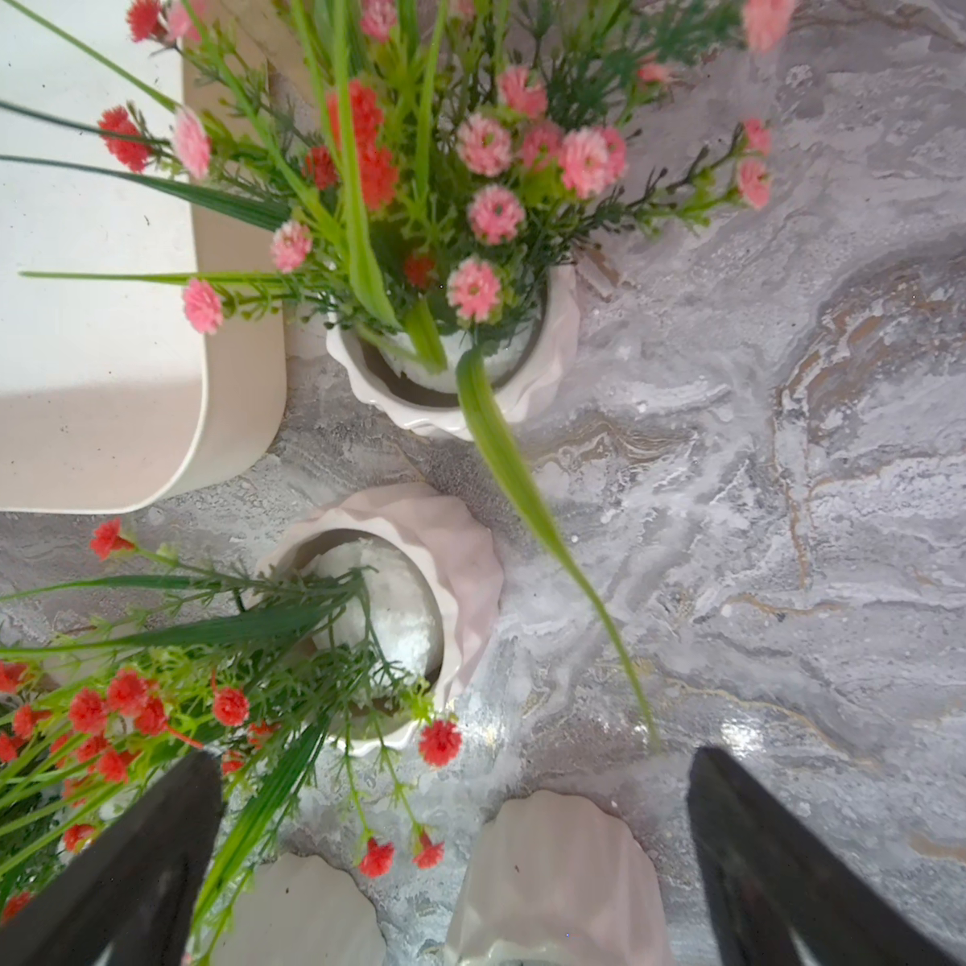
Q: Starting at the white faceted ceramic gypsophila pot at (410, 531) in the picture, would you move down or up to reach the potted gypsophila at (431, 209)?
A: up
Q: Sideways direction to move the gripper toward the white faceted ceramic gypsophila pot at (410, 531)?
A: left
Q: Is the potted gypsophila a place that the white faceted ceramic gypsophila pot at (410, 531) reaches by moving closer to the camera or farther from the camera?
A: closer
